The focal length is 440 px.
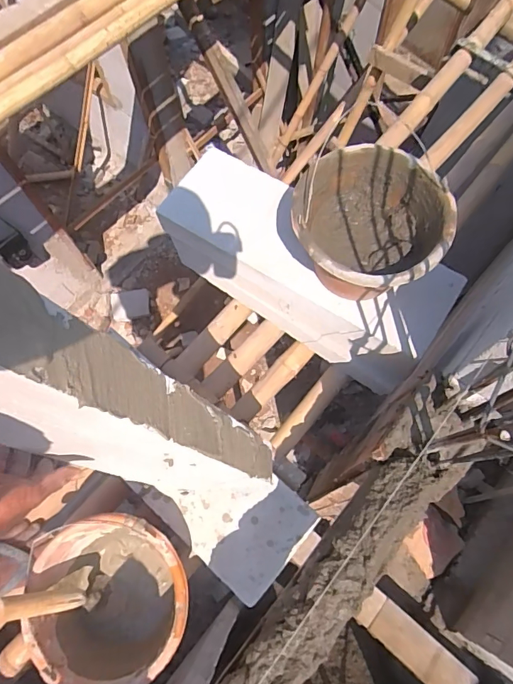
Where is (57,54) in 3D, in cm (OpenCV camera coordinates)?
(-64.3, -93.1, 145.1)

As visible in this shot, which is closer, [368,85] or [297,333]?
[297,333]

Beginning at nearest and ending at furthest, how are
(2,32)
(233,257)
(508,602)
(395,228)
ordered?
(395,228) → (233,257) → (2,32) → (508,602)

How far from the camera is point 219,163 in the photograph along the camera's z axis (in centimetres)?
95.6

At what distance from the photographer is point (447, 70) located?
1.286 metres

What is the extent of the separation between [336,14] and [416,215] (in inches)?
83.91

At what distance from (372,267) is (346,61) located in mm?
2303

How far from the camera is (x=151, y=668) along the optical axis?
2.162 ft

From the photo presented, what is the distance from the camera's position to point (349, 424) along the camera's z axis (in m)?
2.826

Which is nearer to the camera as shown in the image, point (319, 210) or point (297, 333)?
point (319, 210)

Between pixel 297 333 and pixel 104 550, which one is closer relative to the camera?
pixel 104 550

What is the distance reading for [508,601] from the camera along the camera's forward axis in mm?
2117

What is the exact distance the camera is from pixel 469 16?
133.3 cm

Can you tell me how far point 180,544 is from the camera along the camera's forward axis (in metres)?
0.835

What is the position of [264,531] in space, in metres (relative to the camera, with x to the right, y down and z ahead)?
(0.016, 0.352, 0.813)

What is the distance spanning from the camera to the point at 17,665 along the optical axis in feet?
2.648

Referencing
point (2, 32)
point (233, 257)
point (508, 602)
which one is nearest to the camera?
point (233, 257)

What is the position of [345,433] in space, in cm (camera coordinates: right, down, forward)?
(57.0, 58.4, 280.0)

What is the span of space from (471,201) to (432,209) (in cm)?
56.6

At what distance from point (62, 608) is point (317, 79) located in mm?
2441

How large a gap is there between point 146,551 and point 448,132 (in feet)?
4.023

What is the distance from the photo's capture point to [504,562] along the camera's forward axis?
7.658 ft

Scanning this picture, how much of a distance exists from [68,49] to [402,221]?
1.330m
